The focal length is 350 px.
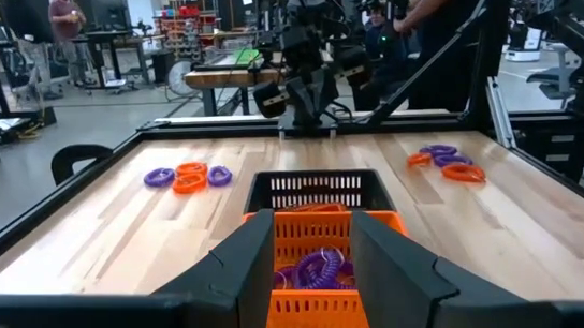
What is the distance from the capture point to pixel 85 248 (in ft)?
1.330

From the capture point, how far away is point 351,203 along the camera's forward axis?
46.3cm

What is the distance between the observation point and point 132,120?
383.8 centimetres

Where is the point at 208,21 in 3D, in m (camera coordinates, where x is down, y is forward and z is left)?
(-1.454, 3.548, 0.852)

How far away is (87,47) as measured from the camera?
428.1 cm

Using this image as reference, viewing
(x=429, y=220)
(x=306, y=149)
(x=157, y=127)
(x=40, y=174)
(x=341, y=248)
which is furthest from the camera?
(x=40, y=174)

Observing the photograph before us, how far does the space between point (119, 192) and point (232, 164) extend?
0.196 m

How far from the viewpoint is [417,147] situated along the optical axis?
2.251ft

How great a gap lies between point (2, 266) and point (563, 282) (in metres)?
0.581

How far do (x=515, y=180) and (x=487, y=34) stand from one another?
1.111ft

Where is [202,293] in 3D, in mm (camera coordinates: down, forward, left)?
(22, 57, 15)

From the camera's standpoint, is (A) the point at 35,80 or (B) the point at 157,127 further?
(A) the point at 35,80

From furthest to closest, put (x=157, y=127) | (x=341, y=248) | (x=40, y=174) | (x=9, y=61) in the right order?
(x=9, y=61), (x=40, y=174), (x=157, y=127), (x=341, y=248)

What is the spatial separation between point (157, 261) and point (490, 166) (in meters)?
0.535

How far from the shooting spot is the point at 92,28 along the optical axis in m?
4.235

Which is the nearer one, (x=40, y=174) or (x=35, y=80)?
(x=40, y=174)

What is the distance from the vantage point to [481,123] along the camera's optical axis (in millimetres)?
759

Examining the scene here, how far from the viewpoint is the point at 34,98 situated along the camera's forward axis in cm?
391.6

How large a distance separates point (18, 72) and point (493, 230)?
15.966ft

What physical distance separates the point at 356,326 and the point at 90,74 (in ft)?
16.548

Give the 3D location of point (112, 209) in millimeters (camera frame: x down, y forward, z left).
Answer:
(66, 494, 259)

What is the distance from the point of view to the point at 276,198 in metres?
0.467

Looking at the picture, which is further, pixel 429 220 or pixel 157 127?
pixel 157 127
